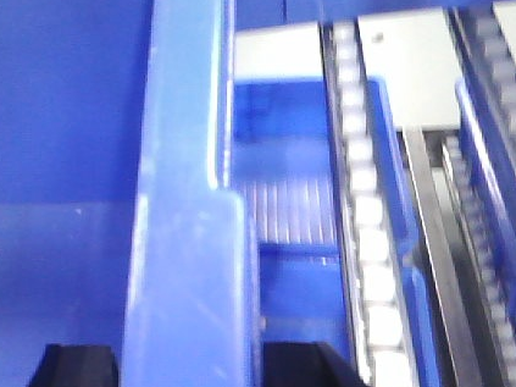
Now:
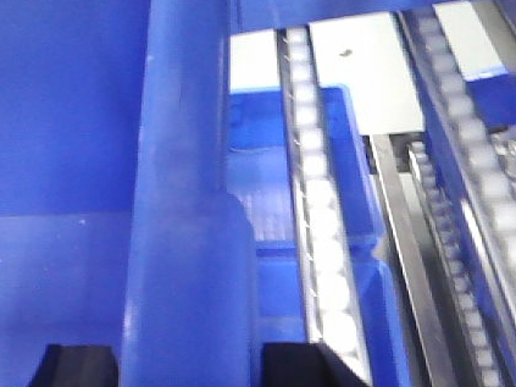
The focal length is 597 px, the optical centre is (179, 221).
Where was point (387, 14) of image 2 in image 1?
[441, 8]
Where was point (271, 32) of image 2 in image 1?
[315, 23]
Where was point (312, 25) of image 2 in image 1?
[361, 17]
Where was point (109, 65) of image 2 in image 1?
hidden
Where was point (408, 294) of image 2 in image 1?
[438, 303]
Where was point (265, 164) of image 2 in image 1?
[293, 154]
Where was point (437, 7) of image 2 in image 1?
[496, 5]
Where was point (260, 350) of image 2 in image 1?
on the gripper
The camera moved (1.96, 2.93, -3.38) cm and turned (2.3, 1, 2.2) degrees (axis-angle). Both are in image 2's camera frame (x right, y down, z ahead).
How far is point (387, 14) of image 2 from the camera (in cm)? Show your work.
Same point in image 1: (441, 8)
Lens distortion: small
Without the rotation = (441, 8) rotated by (-2.3, -1, -2.2) degrees = (418, 27)
Parallax in x = 418 - 387 = 31 px
Pixels from centre = 418 - 179 = 239 px
Depth = (focal length * move right - pixels from centre * move ahead) / parallax = (597 * 1.96 - 239 * (-3.38)) / 31 = (1170.12 - (-807.82)) / 31 = 1977.94 / 31 = 63.8 cm
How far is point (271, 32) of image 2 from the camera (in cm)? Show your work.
Same point in image 1: (315, 23)
Lens distortion: small
Without the rotation = (315, 23) rotated by (-2.3, -1, -2.2) degrees = (295, 45)
Parallax in x = 295 - 271 = 24 px
Pixels from centre = 295 - 179 = 116 px
Depth = (focal length * move right - pixels from centre * move ahead) / parallax = (597 * 1.96 - 116 * (-3.38)) / 24 = (1170.12 - (-392.08)) / 24 = 1562.2 / 24 = 65.1 cm
